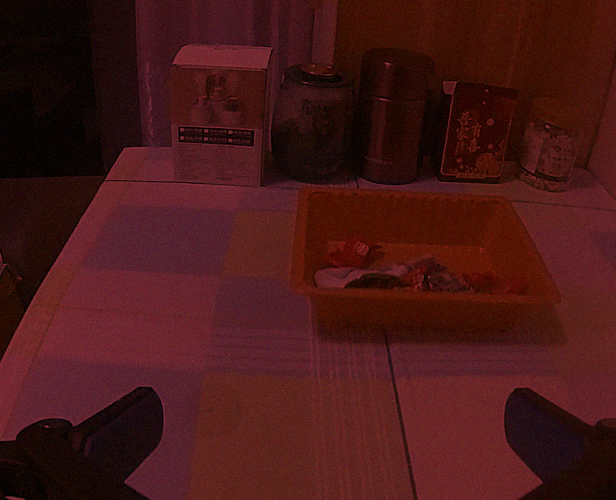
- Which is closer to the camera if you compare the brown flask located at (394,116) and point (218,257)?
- Point (218,257)
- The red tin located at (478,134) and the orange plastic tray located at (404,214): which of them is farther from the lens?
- The red tin
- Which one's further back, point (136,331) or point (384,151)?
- Point (384,151)
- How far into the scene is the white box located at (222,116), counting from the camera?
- 0.706 metres
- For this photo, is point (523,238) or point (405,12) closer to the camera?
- Point (523,238)
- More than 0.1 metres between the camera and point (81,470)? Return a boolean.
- False
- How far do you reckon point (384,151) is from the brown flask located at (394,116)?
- 0.058 metres
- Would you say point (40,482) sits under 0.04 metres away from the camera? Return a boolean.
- False
